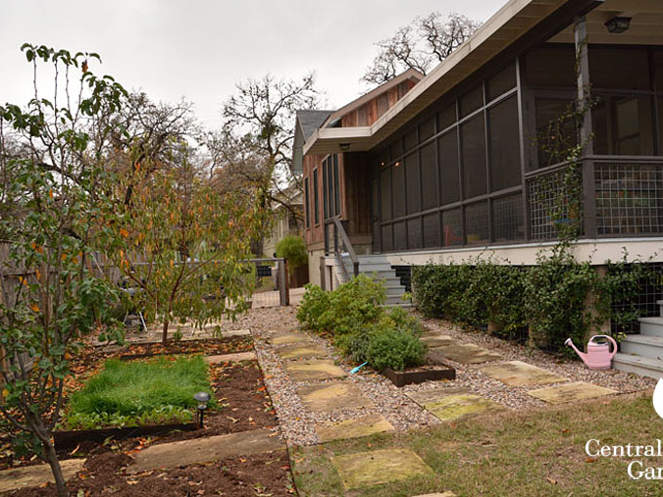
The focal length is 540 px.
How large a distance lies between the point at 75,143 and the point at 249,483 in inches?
83.4

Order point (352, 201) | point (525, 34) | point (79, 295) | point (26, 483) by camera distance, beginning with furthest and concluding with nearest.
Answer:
1. point (352, 201)
2. point (525, 34)
3. point (26, 483)
4. point (79, 295)

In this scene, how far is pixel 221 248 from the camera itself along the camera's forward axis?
7242mm

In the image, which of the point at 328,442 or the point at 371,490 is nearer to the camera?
the point at 371,490

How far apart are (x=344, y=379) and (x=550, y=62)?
473 centimetres

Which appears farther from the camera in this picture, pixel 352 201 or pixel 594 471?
pixel 352 201

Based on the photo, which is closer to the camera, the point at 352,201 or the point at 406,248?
the point at 406,248

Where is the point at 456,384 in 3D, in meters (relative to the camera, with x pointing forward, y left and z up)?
(5.02, -1.17, -1.28)

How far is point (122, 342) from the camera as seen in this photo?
117 inches

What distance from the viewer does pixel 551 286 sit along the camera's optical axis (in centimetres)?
573

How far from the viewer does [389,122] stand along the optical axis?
35.7ft

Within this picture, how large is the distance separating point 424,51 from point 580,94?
22163 mm

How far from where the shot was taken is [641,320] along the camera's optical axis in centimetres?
546

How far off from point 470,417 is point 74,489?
8.80ft

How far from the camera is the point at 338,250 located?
12174 mm

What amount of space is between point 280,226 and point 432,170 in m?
29.0

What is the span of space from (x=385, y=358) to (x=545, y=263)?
2.09 m

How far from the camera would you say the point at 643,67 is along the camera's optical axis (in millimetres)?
7151

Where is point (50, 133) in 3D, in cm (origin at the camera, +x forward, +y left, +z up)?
(313, 159, 65)

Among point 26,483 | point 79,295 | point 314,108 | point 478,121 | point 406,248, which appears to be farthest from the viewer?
point 314,108

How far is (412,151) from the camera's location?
1081 cm

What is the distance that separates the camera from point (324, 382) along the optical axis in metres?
5.38

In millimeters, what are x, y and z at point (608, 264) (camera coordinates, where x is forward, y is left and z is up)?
(5420, -2826, -160)
